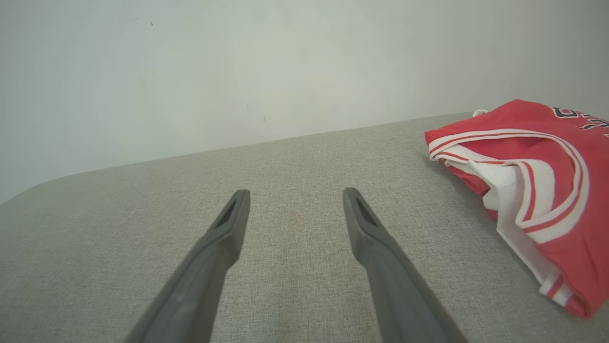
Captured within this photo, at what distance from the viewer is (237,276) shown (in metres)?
0.197

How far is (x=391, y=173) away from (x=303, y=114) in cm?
36.8

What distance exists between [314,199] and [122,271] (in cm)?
20.0

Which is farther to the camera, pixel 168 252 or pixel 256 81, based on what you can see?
pixel 256 81

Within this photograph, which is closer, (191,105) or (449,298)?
(449,298)

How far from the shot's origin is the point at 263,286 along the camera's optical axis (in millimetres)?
187

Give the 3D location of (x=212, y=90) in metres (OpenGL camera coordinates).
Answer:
(-0.223, 0.241, -0.566)

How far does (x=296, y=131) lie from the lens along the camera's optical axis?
60.8 cm

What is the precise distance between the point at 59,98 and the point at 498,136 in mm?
914

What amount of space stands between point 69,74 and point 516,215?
34.73 inches

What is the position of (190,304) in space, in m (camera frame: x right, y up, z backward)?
(-0.030, -0.030, -0.061)

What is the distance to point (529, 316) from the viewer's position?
14.4 centimetres

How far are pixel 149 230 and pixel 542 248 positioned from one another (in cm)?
35.2

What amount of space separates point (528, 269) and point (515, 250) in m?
0.015

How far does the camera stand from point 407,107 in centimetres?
57.1

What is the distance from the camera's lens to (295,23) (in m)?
0.491

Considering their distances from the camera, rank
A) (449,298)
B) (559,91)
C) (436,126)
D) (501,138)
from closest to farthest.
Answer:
(449,298), (501,138), (436,126), (559,91)

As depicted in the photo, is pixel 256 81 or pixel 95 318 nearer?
pixel 95 318

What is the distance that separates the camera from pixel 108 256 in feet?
0.778

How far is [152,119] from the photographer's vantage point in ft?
1.978

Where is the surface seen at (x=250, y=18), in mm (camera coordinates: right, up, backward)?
(-113, 363, -489)

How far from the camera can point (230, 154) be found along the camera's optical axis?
41.4 centimetres

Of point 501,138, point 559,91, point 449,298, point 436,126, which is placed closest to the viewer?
point 449,298
